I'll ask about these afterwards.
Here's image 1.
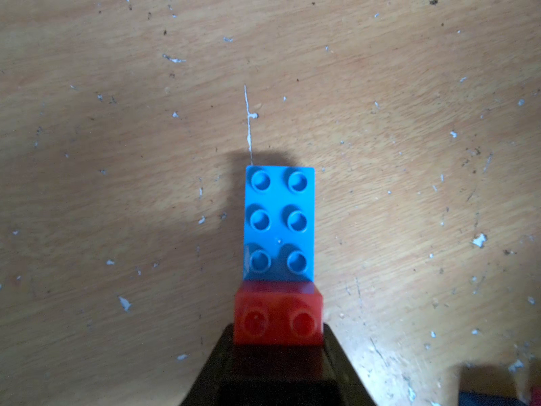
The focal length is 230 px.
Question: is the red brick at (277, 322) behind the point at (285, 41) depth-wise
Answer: no

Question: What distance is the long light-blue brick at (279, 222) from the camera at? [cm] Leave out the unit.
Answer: 10.0

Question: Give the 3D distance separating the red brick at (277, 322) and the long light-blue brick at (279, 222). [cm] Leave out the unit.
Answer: 3.7

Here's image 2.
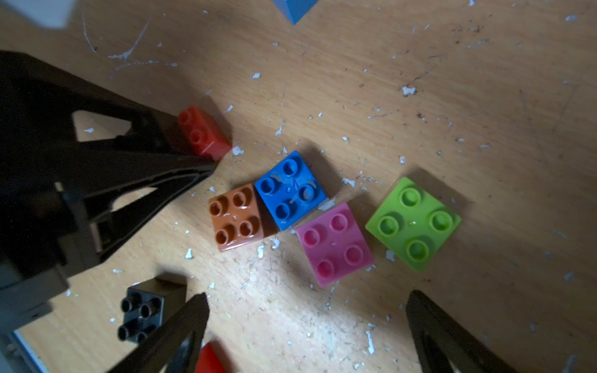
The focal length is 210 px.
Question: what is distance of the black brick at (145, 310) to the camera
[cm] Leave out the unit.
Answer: 13.3

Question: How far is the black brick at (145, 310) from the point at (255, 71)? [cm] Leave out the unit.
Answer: 16.7

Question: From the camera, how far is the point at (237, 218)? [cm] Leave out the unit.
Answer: 12.4

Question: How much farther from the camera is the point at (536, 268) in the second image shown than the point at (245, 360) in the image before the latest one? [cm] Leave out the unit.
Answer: 3.2

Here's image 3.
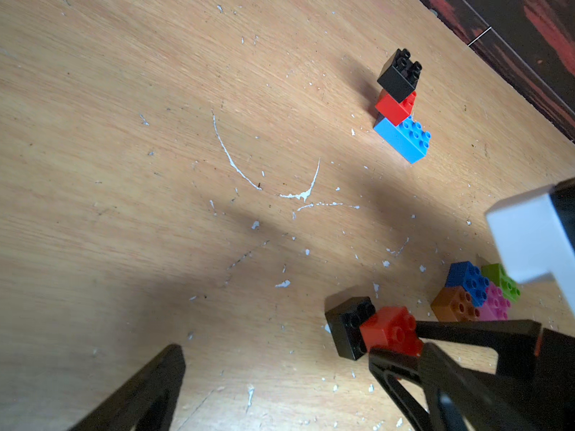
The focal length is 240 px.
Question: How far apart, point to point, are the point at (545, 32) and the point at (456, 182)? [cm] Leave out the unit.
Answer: 38.2

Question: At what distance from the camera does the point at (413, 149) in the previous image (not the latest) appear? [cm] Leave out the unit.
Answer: 12.1

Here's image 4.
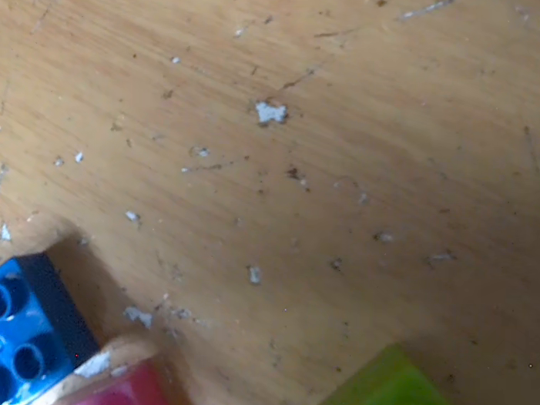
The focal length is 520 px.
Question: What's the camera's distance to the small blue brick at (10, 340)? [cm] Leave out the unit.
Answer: 12.1

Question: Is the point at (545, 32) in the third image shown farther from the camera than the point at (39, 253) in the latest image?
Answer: yes

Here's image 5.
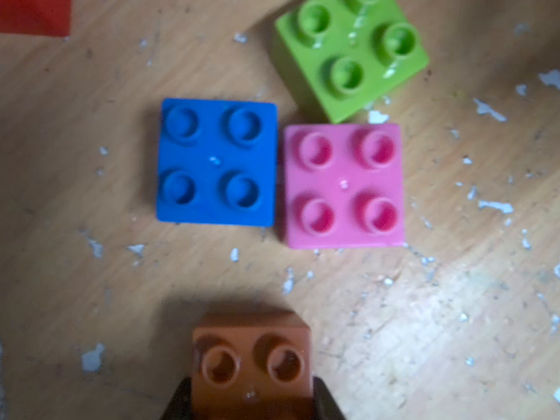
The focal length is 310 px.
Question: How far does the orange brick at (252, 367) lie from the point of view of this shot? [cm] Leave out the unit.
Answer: 8.0

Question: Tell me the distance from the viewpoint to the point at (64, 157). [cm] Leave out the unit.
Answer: 9.5

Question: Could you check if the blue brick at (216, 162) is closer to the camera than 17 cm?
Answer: yes

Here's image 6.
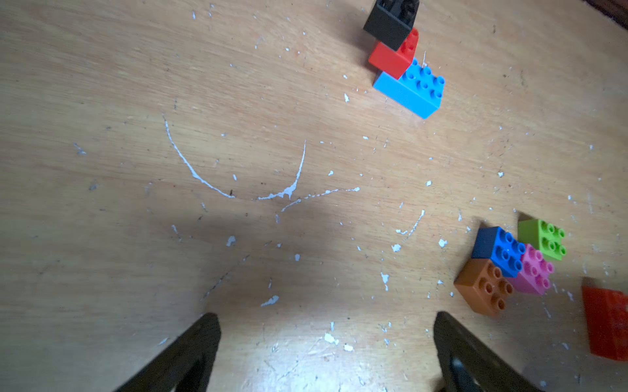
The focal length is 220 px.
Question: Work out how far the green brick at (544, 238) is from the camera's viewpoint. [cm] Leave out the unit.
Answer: 21.7

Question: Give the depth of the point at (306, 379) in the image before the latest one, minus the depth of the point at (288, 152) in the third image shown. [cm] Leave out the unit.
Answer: -13.2

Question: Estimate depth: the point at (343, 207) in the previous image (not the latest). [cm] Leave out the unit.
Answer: 8.5

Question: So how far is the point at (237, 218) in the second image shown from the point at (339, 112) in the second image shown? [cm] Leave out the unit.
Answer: 8.8

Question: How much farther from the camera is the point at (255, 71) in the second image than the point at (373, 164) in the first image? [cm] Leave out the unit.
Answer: 2.7

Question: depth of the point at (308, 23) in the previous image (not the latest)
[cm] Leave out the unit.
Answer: 8.6

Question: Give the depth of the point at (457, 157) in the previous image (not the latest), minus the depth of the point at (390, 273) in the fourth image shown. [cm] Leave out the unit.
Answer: -2.9

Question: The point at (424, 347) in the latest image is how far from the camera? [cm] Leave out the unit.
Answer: 17.5

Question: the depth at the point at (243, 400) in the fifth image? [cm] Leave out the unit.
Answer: 7.9

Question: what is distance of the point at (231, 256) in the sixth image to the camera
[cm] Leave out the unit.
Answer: 14.5

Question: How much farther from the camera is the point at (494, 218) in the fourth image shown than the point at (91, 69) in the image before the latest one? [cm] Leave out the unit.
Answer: 4.4

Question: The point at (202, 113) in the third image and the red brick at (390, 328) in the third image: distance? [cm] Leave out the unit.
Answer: 19.6

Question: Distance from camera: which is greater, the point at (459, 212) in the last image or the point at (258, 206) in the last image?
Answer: point at (459, 212) in the last image

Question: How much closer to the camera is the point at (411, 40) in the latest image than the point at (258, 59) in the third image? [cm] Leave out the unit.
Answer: 4.7

